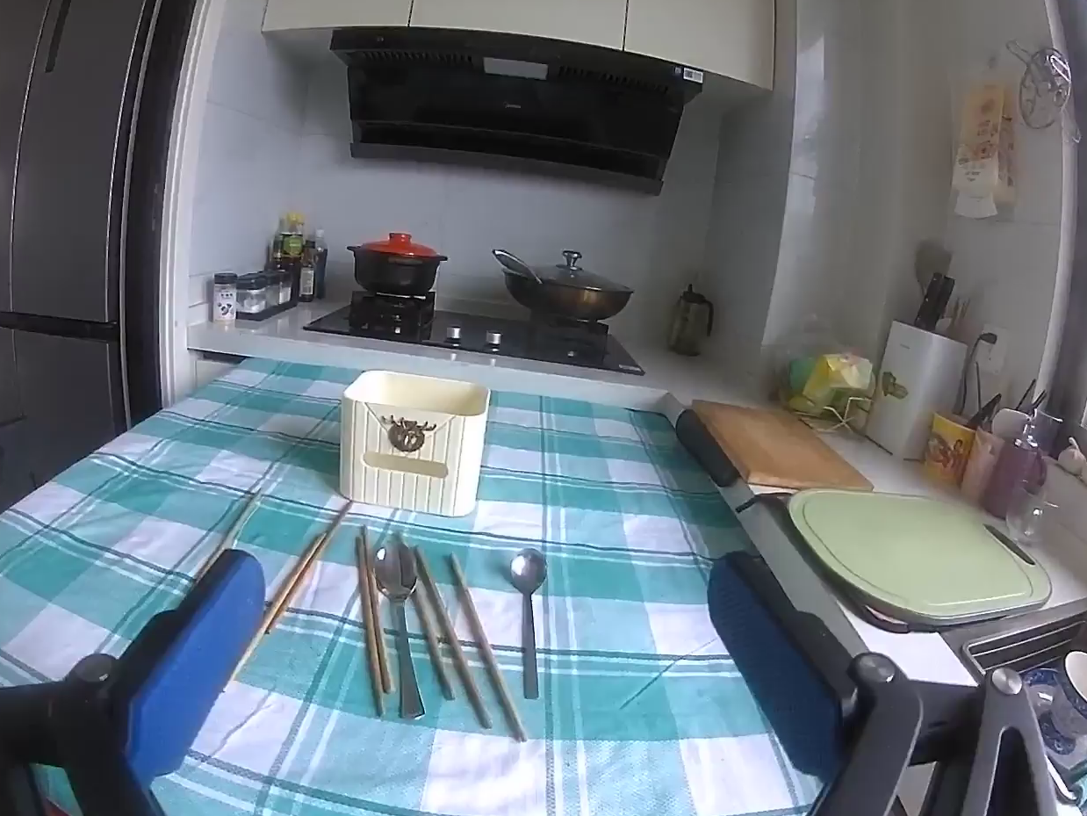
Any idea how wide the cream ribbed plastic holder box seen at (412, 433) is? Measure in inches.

~6.2 in

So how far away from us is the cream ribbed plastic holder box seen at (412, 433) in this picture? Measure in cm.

~57.8 cm

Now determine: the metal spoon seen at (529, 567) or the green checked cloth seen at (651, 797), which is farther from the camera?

the metal spoon

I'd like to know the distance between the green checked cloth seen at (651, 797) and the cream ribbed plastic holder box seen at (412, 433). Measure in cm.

~42.5 cm

